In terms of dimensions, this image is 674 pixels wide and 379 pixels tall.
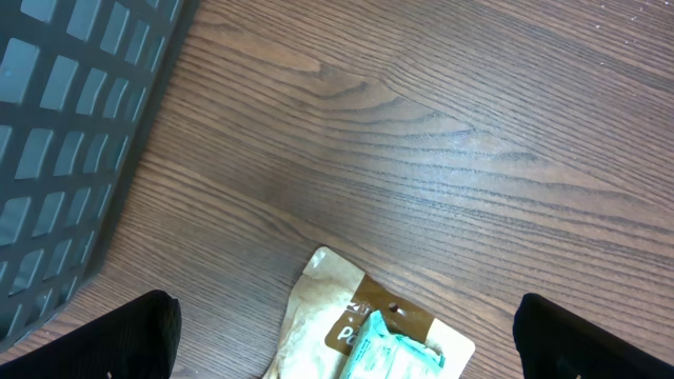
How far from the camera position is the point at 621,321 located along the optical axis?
275 mm

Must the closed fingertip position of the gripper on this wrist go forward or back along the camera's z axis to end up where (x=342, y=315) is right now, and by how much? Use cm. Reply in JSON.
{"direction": "forward", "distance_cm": 16.6}

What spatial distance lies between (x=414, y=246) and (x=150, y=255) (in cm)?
22.0

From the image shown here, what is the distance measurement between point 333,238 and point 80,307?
8.98 inches

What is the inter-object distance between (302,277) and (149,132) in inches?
6.68

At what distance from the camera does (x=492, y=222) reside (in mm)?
273

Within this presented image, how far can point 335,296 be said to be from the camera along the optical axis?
26.3 cm

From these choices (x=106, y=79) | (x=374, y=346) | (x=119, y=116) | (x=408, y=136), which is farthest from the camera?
(x=408, y=136)

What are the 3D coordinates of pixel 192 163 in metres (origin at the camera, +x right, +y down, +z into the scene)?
(-0.120, -0.022, 0.277)

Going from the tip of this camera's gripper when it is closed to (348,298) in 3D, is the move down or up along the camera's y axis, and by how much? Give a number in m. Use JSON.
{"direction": "down", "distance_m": 0.050}

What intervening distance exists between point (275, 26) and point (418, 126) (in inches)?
5.41

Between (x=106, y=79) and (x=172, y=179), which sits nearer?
(x=106, y=79)

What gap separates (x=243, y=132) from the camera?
27.4cm

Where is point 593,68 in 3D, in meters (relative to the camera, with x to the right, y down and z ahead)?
(0.196, -0.094, 0.262)

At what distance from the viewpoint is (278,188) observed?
276 mm

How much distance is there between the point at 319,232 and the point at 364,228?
0.120ft

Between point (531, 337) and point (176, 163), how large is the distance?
0.271 m

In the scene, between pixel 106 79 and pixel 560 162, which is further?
pixel 560 162

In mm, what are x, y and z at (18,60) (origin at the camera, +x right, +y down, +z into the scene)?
(-128, -52, 135)

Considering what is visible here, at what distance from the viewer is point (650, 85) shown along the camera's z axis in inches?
10.29

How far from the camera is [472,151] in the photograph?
0.884 ft

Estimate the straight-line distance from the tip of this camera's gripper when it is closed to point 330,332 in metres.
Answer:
0.182

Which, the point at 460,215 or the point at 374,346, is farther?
the point at 460,215

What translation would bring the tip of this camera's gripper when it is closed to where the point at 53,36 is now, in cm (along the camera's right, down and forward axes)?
(-12.2, -10.0, 5.0)

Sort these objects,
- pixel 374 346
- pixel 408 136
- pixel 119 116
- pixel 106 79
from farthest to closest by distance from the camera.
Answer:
1. pixel 408 136
2. pixel 374 346
3. pixel 119 116
4. pixel 106 79

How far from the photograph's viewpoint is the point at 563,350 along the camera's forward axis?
2.80 inches

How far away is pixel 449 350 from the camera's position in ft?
0.910
